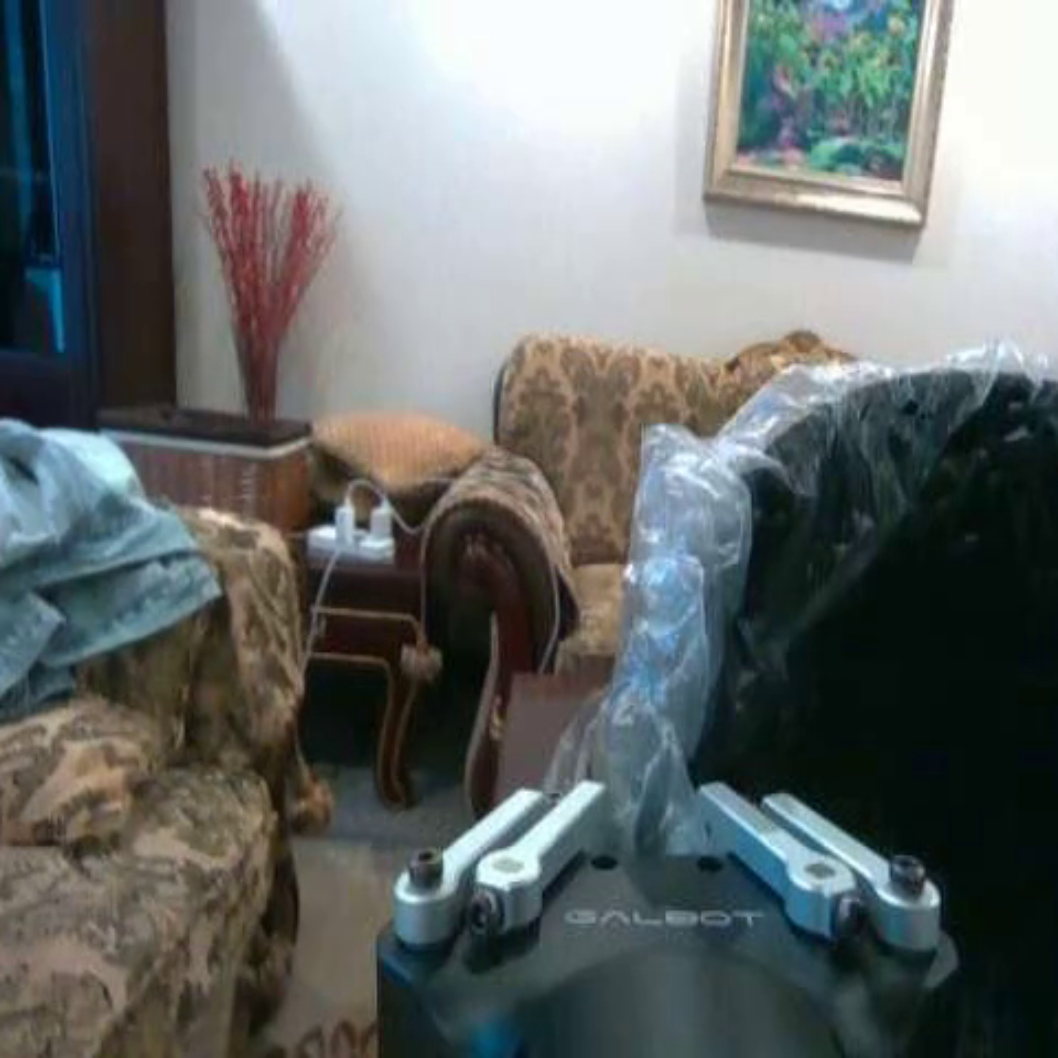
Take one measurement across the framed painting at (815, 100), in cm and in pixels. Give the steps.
Actual span ≈ 78.1 cm
Endpoints: (715, 89), (936, 114)
Span in the image = sqrt((936 - 715)^2 + (114 - 89)^2) = 222 px
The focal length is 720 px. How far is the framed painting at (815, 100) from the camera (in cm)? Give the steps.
Depth = focal length * actual span / span in the image = 720 * 78.1 / 222 = 253.3 cm
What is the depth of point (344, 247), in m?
2.448
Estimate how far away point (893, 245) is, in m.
2.567
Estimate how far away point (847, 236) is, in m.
2.554
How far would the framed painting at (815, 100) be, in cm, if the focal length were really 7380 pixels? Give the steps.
Depth = focal length * actual span / span in the image = 7380 * 78.1 / 222 = 2596.3 cm
